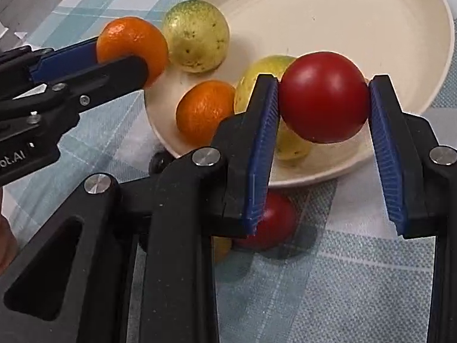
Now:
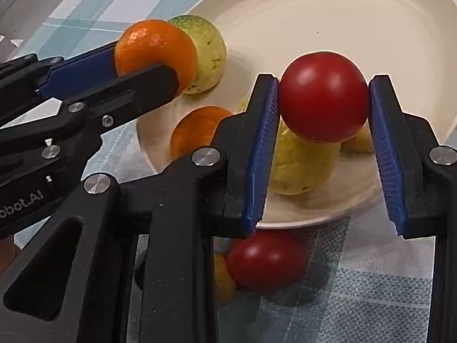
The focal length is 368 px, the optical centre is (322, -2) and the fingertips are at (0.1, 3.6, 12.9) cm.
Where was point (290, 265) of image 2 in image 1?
[281, 225]
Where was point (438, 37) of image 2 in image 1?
[424, 25]
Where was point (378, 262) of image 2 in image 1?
[366, 225]
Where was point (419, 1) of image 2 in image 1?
out of view
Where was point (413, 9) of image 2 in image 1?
[403, 0]
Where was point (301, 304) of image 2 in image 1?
[291, 260]
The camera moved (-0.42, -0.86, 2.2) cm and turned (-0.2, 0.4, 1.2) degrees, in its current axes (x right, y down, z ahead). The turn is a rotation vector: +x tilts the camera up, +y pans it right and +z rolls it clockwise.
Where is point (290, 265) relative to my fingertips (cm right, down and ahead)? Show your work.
Same point in image 1: (281, 225)
Lens distortion: too large to triangulate
Depth by eye ≈ 12.0 cm
Right of the camera ≈ -1.3 cm
Down from the camera ≈ 10.9 cm
From the fingertips = (right, down, depth) - fingertips = (-1.3, 10.9, 12.0) - (0.1, 3.6, 12.9) = (-1.4, 7.3, -0.9) cm
Would closing now pinch that exact spot? no
